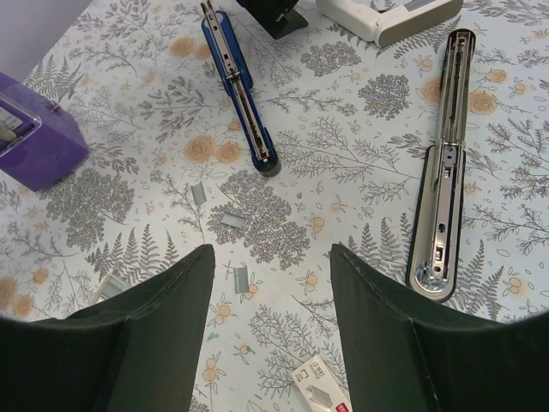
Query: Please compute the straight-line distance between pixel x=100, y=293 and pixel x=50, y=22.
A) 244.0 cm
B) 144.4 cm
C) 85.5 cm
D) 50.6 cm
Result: D
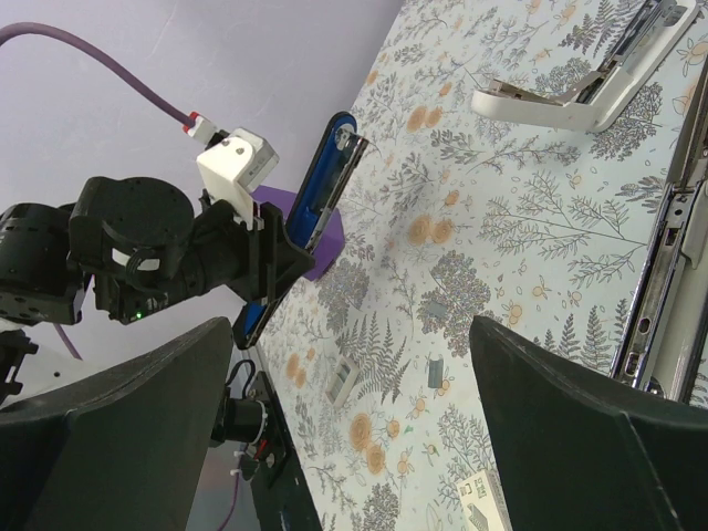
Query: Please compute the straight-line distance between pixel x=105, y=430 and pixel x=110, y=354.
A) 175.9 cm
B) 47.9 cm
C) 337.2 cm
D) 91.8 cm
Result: D
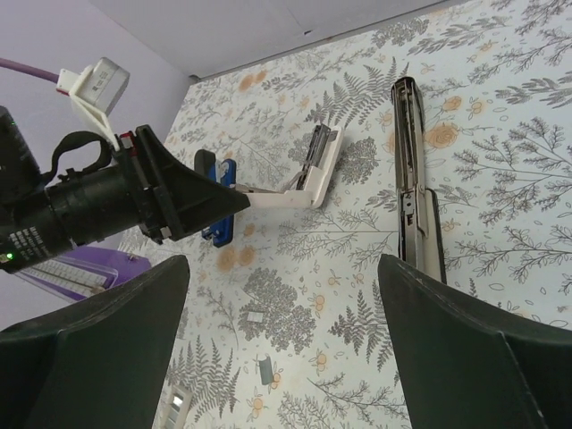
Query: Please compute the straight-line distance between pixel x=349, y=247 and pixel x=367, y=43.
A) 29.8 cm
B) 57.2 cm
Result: A
